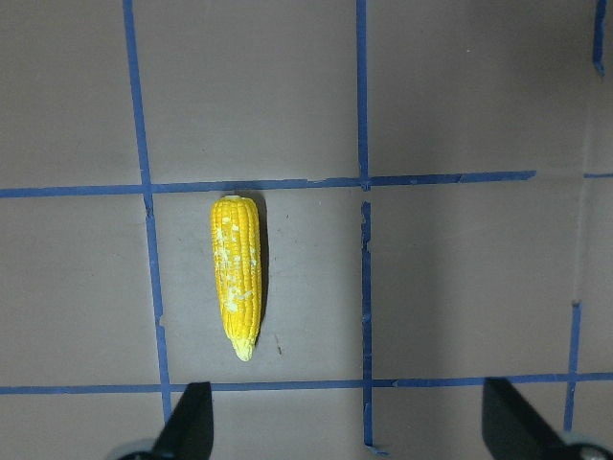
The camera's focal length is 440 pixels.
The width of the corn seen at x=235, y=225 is 2 inches.
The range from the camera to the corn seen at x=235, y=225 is 17 inches.
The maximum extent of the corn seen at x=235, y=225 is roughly 7 inches.
